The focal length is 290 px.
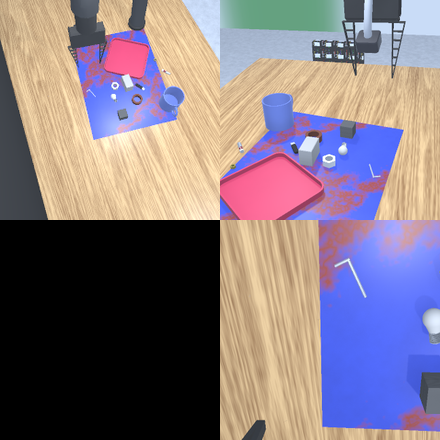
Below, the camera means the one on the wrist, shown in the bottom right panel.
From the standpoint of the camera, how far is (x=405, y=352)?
36.9 centimetres

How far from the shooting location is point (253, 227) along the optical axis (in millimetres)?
330

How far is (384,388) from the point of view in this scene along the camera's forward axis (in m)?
0.392

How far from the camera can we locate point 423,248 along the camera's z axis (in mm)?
322

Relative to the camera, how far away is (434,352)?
36.6 cm

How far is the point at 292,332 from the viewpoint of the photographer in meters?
0.373

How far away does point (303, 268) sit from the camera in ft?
1.123

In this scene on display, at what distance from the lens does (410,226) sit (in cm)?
31.5

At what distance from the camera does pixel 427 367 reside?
0.375 meters

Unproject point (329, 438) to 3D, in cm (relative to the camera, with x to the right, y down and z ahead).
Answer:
(-0.1, 16.1, 43.1)
